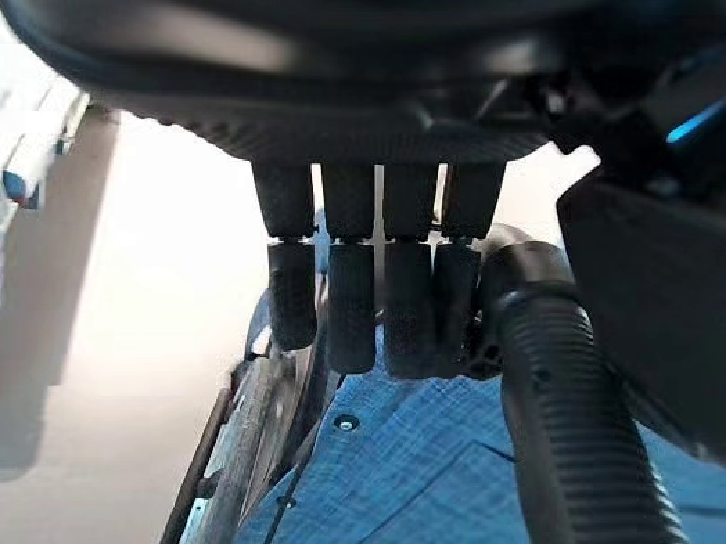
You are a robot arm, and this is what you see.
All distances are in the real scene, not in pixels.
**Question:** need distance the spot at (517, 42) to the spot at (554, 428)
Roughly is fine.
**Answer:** 2 inches.

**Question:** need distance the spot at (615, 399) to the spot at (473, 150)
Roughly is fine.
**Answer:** 2 inches.

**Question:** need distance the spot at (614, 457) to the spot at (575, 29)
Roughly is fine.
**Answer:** 2 inches.

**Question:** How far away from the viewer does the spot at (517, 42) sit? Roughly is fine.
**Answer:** 2 inches.

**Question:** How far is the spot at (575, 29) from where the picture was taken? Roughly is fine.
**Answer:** 2 inches.

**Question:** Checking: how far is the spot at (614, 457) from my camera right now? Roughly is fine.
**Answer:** 2 inches.

